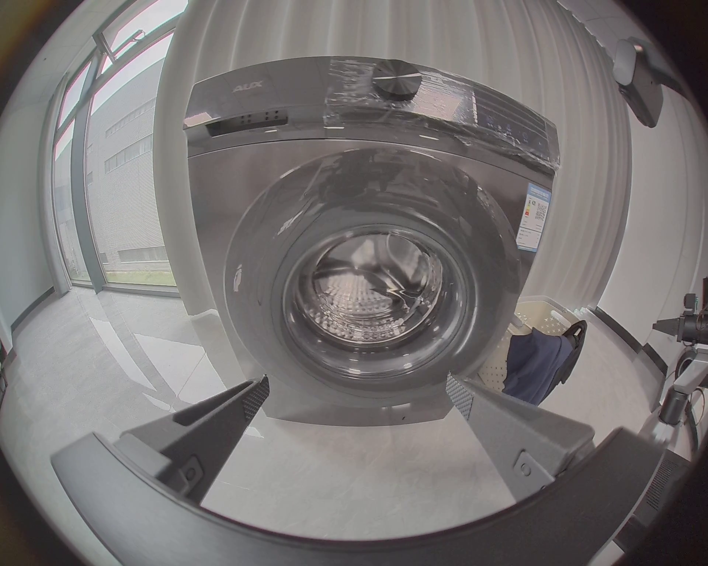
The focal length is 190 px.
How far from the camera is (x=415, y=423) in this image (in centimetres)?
54.4

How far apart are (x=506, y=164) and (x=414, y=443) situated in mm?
737

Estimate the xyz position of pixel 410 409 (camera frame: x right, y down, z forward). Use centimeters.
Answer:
(16.1, 36.5, 47.8)

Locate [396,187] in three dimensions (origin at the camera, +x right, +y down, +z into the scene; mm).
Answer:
(51, -114, 212)

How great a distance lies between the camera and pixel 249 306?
0.28 m

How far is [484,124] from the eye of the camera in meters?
0.17

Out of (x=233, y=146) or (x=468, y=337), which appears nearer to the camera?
(x=233, y=146)

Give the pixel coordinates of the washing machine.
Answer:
(354, 243)

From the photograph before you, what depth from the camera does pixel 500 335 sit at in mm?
294

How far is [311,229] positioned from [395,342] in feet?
1.00

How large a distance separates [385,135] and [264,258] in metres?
0.22

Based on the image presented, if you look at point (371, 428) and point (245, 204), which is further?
point (371, 428)

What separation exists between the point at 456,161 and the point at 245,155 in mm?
277

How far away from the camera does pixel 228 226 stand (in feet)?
0.82

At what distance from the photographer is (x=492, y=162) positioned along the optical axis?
20.3cm

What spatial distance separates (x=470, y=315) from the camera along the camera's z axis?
0.30m

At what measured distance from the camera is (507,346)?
0.55 metres
